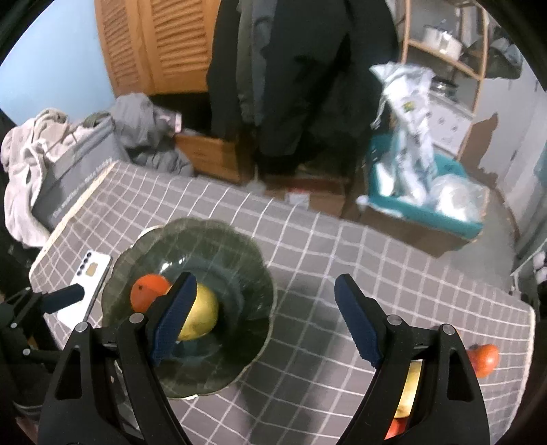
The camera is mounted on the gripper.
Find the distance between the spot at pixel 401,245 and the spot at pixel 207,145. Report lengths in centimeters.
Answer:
Around 76.6 centimeters, point to point.
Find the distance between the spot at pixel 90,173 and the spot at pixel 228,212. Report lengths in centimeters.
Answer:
Around 42.2 centimeters, point to point.
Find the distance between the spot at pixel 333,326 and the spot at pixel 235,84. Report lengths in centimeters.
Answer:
Around 56.4 centimeters, point to point.
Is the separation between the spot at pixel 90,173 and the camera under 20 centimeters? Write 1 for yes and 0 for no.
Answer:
0
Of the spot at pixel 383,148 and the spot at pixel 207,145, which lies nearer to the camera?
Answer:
Closer: the spot at pixel 383,148
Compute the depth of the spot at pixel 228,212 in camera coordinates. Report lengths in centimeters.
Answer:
I'd say 34.0 centimeters.
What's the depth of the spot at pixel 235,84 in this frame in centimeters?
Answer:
46.6 centimeters, roughly.
